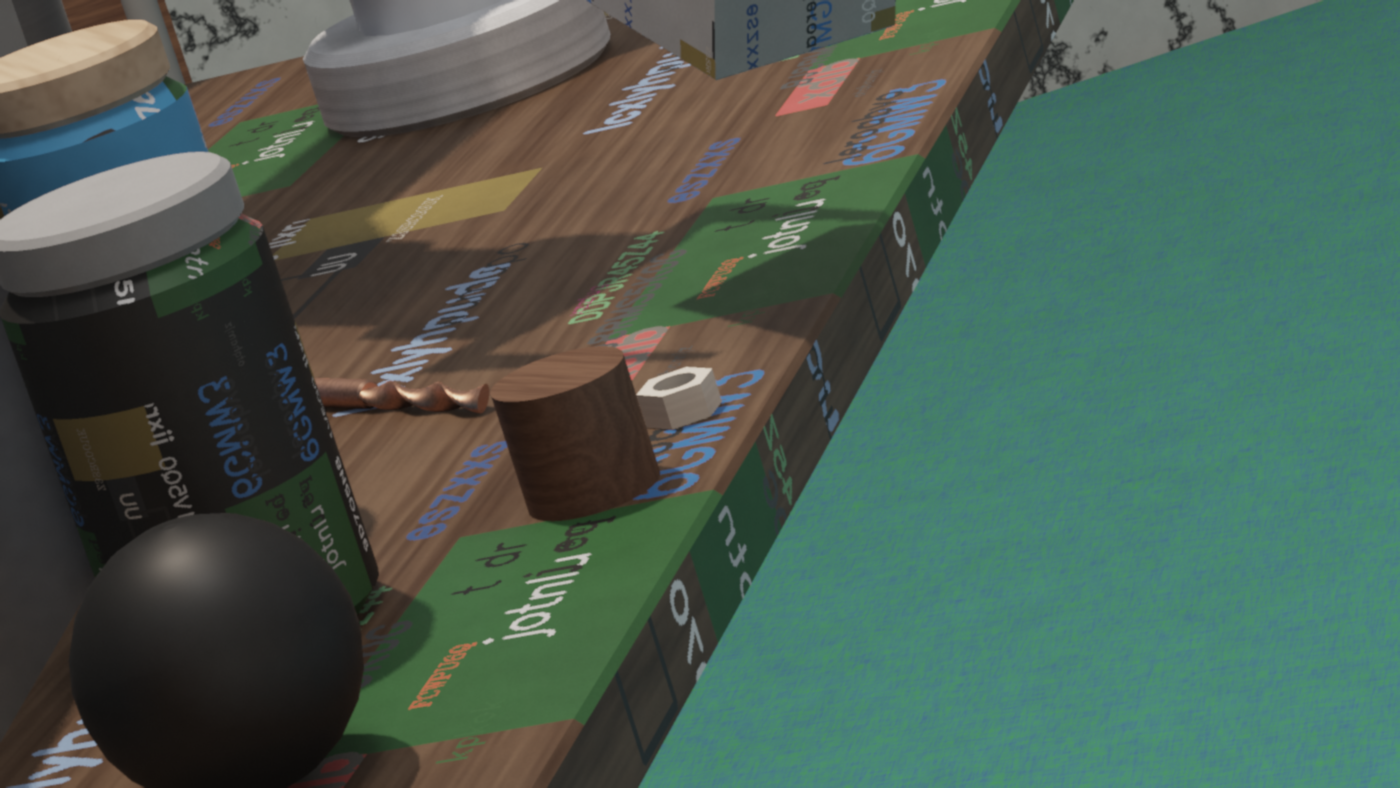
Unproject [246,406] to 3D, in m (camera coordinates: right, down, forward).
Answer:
(-0.112, 0.003, 0.935)

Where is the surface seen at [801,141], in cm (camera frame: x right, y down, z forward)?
(3.5, -8.7, 130.6)

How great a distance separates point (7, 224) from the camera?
94.7 centimetres

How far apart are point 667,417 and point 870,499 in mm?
2426

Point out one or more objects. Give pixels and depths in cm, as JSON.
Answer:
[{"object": "ball", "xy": [216, 656], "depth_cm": 83.3}]

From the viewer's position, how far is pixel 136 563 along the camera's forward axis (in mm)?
848

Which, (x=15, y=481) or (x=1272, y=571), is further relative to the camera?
(x=1272, y=571)

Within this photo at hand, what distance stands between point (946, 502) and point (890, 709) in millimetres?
441

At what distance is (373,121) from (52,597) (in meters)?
0.507

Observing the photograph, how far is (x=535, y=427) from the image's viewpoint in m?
0.988

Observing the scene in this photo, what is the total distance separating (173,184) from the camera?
935 mm

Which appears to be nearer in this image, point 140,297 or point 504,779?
point 504,779

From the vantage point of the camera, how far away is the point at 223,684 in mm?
833

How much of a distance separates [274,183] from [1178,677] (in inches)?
60.03

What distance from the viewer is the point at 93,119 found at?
3.306 feet

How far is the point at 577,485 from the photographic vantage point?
3.252ft

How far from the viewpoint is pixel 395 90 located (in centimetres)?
149.4

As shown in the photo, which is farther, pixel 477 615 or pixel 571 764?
pixel 477 615
